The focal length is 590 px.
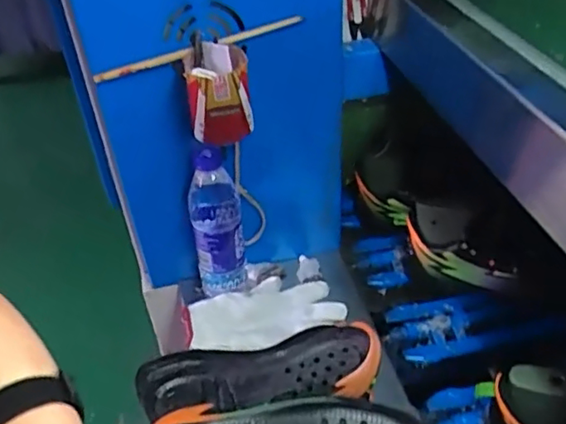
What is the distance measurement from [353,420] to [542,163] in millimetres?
305

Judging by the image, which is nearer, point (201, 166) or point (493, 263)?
point (201, 166)

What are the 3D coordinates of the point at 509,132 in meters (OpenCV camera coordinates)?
(0.217, -0.077, 0.567)

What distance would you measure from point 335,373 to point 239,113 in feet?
0.950

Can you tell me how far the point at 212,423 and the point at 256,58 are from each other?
1.517 feet

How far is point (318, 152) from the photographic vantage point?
0.812 m

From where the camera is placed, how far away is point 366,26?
71.8cm

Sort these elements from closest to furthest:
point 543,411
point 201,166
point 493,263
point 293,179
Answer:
1. point 543,411
2. point 201,166
3. point 493,263
4. point 293,179

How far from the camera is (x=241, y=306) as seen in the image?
76.2 centimetres

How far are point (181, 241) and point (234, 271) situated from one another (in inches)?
3.72

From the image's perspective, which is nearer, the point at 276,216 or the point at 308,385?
the point at 308,385

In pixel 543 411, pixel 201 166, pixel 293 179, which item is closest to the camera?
pixel 543 411

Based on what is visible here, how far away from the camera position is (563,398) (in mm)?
566

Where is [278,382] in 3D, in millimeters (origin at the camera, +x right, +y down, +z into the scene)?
(-4, 181, 627)

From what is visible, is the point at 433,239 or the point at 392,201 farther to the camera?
the point at 392,201

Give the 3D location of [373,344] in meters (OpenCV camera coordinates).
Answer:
(0.092, 0.136, 0.603)

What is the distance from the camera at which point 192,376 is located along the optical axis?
64.4cm

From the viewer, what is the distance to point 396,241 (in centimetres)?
89.3

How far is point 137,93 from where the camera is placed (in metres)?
0.695

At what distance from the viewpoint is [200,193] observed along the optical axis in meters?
0.720

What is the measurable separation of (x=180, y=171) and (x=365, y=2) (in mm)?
304

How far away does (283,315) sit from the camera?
0.755 metres

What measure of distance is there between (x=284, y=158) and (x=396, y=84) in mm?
219
